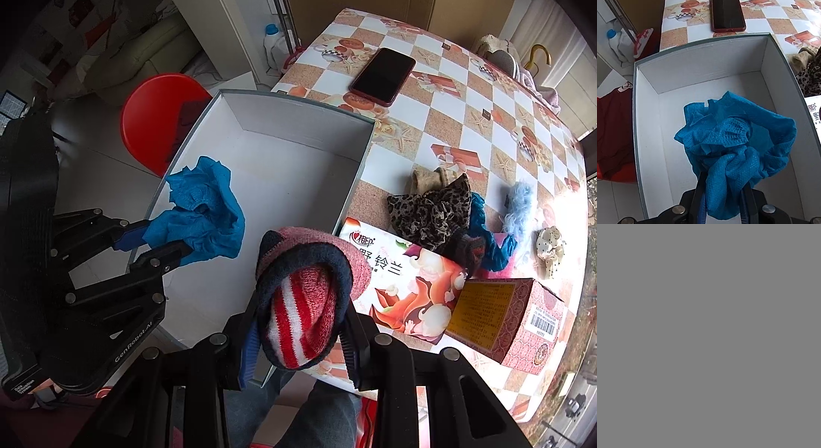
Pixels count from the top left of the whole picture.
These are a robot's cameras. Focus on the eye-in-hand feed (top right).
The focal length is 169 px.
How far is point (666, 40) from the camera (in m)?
0.329
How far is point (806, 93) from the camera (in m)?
0.273
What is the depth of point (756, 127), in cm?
11.7
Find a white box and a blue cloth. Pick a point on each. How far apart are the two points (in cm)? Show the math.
White box: at (699, 54), depth ~ 22.8 cm
Blue cloth: at (735, 137), depth ~ 10.8 cm
Offset in the image plane ~ 12.6 cm
Depth offset = 22.8 - 10.8 = 12.0 cm
Distance = sqrt(offset in the image plane**2 + depth offset**2) = sqrt(12.6**2 + 12.0**2) = 17.4 cm
